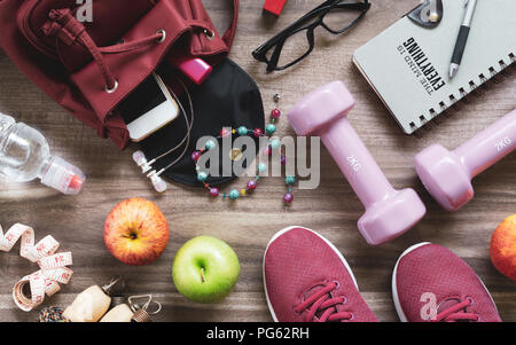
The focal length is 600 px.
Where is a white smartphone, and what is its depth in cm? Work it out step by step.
Pixel: (148, 108)
Endpoints: (130, 136), (164, 83)
Size in the image = sqrt((164 - 130)**2 + (136 - 83)**2) = 63 px
Physical size ~ 7.2 cm
Depth = focal length * physical size / size in the image = 600 * 7.2 / 63 = 68.6 cm
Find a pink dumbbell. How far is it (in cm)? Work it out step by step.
Pixel: (357, 163)
Endpoints: (310, 93), (403, 233)
Size in the image = sqrt((403 - 310)**2 + (233 - 93)**2) = 168 px
Physical size ~ 18.2 cm
Depth = focal length * physical size / size in the image = 600 * 18.2 / 168 = 65.0 cm
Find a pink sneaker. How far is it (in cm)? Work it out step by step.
Pixel: (310, 280)
Endpoints: (267, 245), (374, 321)
Size in the image = sqrt((374 - 267)**2 + (321 - 245)**2) = 131 px
Physical size ~ 15.0 cm
Depth = focal length * physical size / size in the image = 600 * 15.0 / 131 = 68.7 cm
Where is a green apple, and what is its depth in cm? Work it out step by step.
Pixel: (205, 269)
Endpoints: (177, 288), (233, 250)
Size in the image = sqrt((233 - 177)**2 + (288 - 250)**2) = 68 px
Physical size ~ 7.3 cm
Depth = focal length * physical size / size in the image = 600 * 7.3 / 68 = 64.4 cm
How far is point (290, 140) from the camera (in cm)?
70.9
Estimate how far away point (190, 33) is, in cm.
66.0
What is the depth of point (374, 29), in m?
0.706
